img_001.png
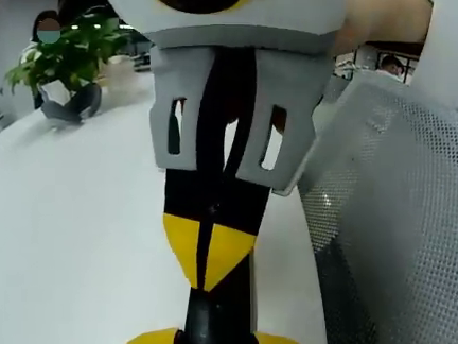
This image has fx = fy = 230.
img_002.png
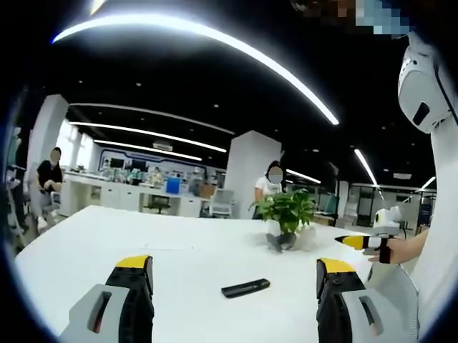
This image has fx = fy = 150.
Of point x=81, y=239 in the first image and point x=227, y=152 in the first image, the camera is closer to point x=81, y=239 in the first image.
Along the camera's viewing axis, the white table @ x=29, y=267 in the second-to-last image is 128 mm out.
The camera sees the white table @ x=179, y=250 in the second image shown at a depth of 531 mm.
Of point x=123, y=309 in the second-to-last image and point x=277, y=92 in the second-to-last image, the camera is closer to point x=277, y=92 in the second-to-last image.
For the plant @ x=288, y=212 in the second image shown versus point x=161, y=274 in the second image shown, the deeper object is the plant @ x=288, y=212 in the second image shown.
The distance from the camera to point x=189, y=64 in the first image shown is 93 mm.
